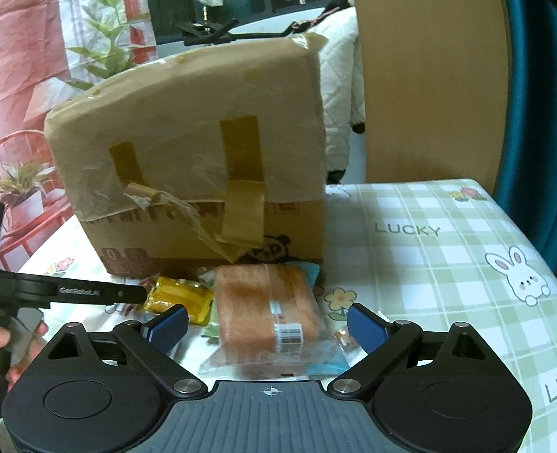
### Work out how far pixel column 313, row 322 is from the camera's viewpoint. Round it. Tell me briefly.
Depth: 0.18 meters.

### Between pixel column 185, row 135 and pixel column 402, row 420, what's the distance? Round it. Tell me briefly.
Straight line: 0.21 meters.

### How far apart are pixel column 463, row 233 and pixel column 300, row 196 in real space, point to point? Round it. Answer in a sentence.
It's about 0.25 meters.

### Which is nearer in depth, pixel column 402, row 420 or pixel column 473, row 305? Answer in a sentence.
Pixel column 402, row 420 is closer to the camera.

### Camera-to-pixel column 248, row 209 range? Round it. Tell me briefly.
Estimated at 0.20 meters.

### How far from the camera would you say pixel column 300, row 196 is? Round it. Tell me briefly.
Roughly 0.22 meters.

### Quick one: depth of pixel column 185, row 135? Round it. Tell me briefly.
Roughly 0.19 meters from the viewpoint.

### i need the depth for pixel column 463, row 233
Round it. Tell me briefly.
0.30 meters or so.

